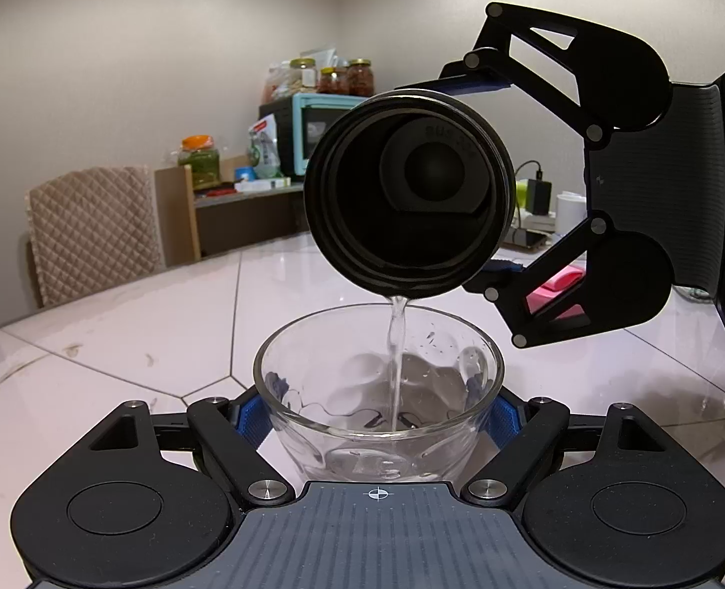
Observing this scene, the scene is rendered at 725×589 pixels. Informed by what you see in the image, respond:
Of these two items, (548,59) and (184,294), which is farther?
(548,59)

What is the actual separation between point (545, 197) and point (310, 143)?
824mm

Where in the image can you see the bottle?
[410,191]

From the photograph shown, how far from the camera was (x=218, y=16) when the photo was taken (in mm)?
1025

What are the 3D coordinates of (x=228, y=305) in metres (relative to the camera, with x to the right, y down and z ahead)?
(-0.146, 0.013, 0.389)

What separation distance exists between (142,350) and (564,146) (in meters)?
1.15

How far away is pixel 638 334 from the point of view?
11.23 inches

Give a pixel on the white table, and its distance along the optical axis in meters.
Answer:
(127, 331), 0.329 meters

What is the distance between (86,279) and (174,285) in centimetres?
67.8

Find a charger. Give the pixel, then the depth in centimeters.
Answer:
(539,196), 62.2 centimeters

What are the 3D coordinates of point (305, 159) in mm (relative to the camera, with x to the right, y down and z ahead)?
(-191, -441, 1165)

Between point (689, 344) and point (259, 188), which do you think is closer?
point (689, 344)

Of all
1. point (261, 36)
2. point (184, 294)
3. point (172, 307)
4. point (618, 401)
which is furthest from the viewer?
point (261, 36)

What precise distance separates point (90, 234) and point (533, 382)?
3.670 ft

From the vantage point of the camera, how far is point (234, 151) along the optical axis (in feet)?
4.12

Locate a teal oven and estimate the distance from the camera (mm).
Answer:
(302,126), 1125 mm

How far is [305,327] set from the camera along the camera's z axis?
0.13 m

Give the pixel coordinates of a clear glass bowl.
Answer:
(327, 356)

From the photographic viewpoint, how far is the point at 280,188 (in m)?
1.06

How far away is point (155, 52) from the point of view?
0.93 m

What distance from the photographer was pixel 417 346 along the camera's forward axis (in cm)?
13.7

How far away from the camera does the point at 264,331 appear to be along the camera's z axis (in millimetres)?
330
